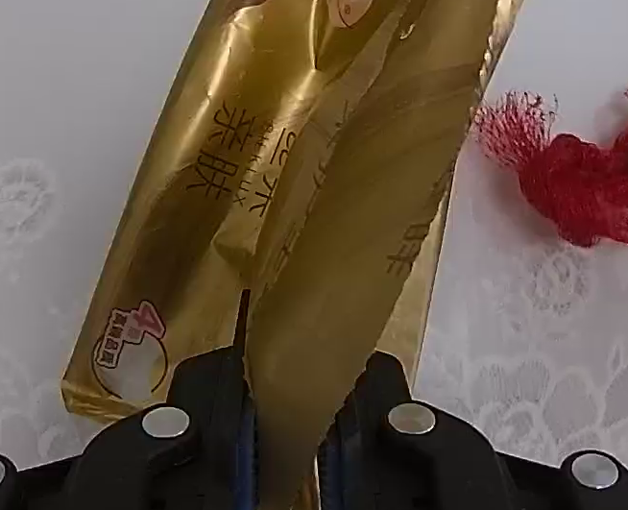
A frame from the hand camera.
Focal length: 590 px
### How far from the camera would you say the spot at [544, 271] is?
18.1 centimeters

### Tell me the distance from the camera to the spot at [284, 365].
8.7 centimeters

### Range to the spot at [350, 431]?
8.2 centimeters

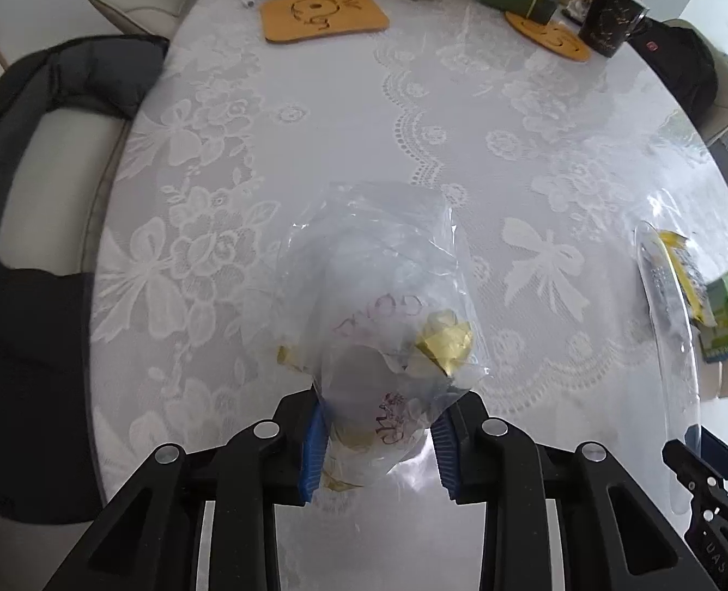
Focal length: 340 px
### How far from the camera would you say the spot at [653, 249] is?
20.3 centimeters

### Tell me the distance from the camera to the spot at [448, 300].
9.1 centimeters

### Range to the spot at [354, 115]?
23.4 centimeters

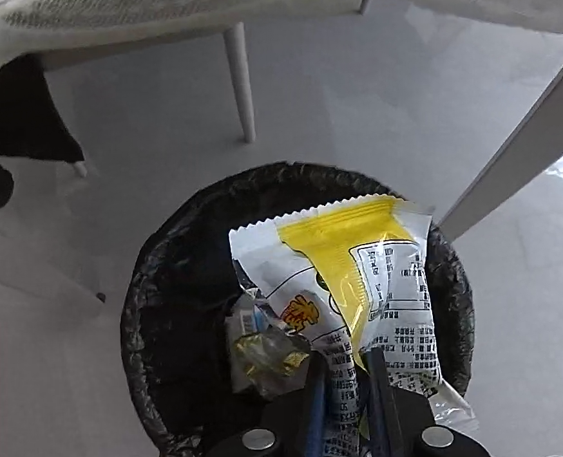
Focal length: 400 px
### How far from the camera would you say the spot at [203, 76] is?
94.6 centimeters

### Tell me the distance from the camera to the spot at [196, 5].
11.5 centimeters

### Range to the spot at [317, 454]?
7.6 centimeters

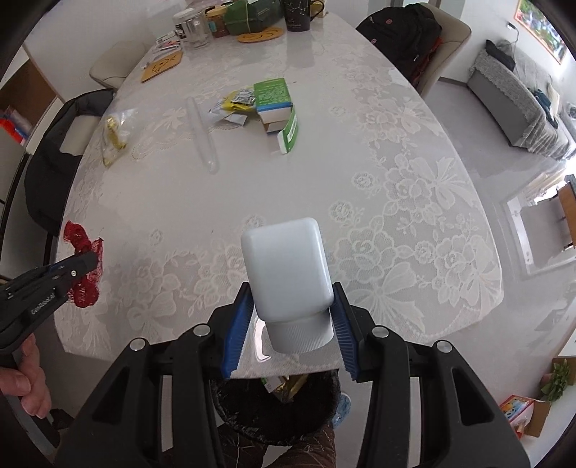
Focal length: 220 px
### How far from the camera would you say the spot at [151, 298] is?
23.1 centimeters

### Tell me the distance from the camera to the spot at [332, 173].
26.6 centimeters

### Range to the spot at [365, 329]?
7.7 centimeters

